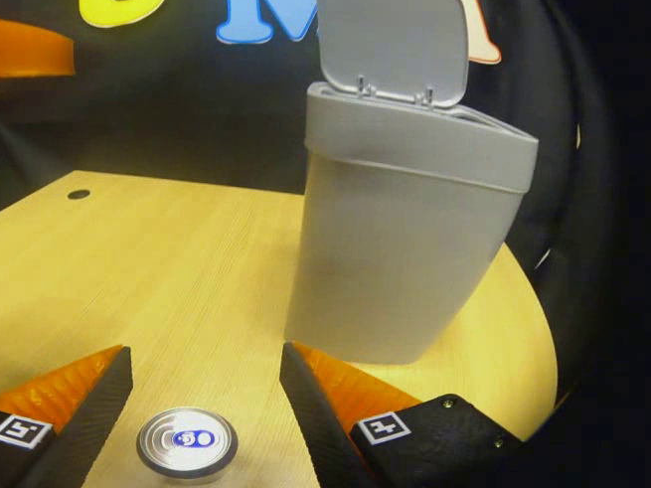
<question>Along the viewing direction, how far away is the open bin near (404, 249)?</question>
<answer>24.7 centimeters</answer>
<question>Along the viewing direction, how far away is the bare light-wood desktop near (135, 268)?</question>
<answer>36.4 centimeters</answer>
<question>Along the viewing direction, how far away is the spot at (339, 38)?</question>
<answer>30.0 centimeters</answer>
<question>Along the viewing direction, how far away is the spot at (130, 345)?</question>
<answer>26.9 centimeters</answer>
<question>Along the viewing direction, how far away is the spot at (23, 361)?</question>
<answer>19.2 centimeters</answer>
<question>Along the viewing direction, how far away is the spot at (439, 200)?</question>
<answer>21.6 centimeters</answer>
